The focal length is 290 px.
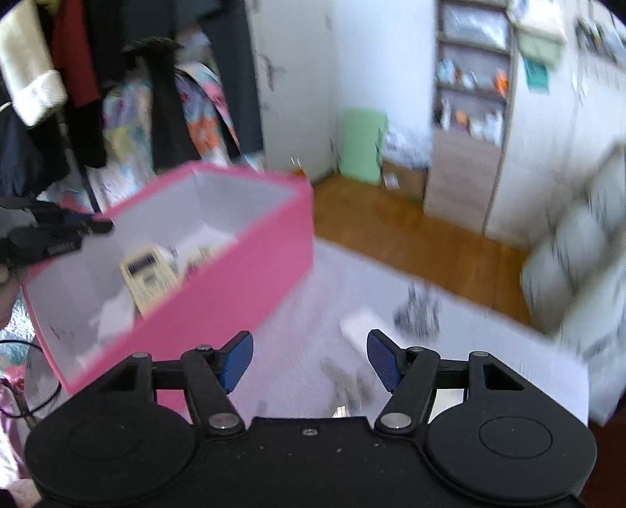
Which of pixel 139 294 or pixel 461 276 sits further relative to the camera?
pixel 461 276

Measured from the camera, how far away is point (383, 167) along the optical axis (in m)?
2.099

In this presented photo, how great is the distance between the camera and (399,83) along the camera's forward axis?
5.681 feet

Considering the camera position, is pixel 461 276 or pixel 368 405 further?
pixel 461 276

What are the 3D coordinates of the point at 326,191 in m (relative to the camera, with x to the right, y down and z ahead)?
(0.125, -0.622, 2.206)

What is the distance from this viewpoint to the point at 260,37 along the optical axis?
4.143 ft

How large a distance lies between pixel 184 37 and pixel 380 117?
1681 mm

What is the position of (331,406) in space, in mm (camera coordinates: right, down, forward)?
(18, 116, 233)

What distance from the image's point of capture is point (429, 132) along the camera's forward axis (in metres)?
1.807

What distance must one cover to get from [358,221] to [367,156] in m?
0.763

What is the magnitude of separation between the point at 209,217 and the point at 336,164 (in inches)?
89.05

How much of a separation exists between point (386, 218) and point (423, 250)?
388 mm

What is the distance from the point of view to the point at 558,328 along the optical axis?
49.6cm

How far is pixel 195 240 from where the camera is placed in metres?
0.429

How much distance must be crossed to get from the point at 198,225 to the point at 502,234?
188.9cm

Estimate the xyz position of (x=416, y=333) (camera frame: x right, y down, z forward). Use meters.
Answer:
(0.111, 0.064, 0.289)

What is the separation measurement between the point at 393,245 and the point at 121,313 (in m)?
1.541

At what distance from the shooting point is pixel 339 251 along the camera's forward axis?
0.389 meters

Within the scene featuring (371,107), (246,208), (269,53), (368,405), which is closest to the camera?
(368,405)

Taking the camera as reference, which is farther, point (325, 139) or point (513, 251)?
point (325, 139)

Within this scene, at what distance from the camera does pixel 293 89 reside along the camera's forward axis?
1.672 metres

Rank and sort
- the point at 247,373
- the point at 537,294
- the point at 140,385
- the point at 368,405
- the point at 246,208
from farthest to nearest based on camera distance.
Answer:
1. the point at 537,294
2. the point at 246,208
3. the point at 247,373
4. the point at 368,405
5. the point at 140,385

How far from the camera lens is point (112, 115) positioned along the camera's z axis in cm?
61.3
